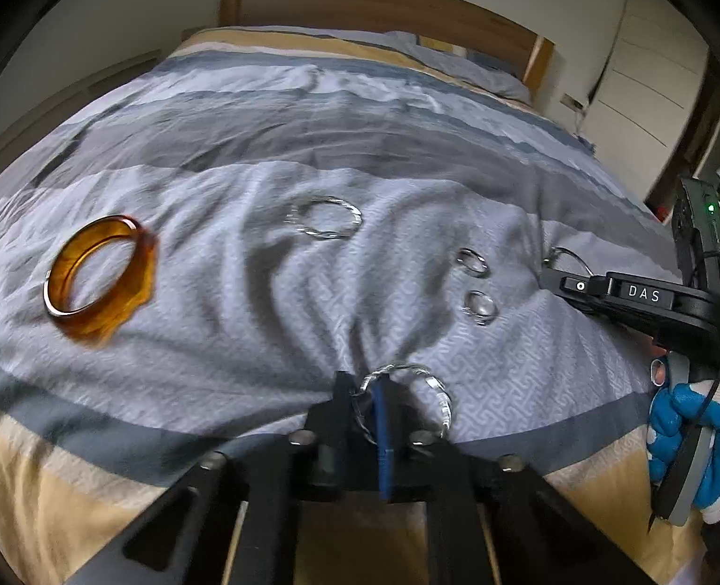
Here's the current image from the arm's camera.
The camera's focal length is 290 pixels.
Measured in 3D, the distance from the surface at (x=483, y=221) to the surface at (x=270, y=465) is 19 centimetres.
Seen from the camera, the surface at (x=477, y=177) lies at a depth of 23 centimetres.
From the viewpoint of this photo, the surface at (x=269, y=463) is 6 centimetres away.
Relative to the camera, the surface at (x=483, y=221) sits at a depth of 19 centimetres.
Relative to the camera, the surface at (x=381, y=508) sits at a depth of 8 centimetres.
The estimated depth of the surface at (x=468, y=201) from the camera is 20 centimetres.
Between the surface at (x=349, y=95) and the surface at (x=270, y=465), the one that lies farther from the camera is the surface at (x=349, y=95).
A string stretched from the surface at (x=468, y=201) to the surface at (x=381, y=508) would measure 20 centimetres.
